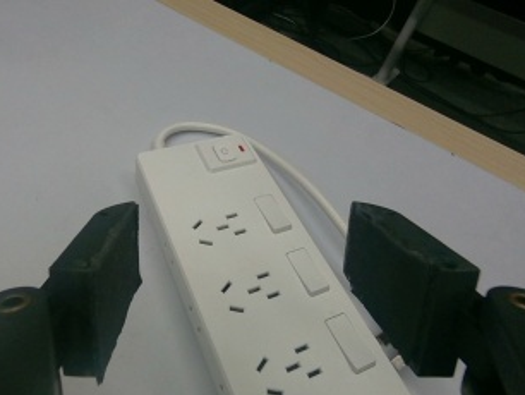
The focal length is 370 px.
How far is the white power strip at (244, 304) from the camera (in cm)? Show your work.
True size: about 8.7 cm
Opposite edges: (198, 334), (322, 256)
Size in pixels = sqrt((322 - 198)^2 + (334 - 256)^2) = 146 px
Distance from the camera = focal length * true size / size in pixels = 370 * 8.7 / 146 = 22.0 cm
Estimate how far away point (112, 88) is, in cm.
34.0
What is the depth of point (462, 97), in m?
1.647
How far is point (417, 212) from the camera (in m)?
0.292
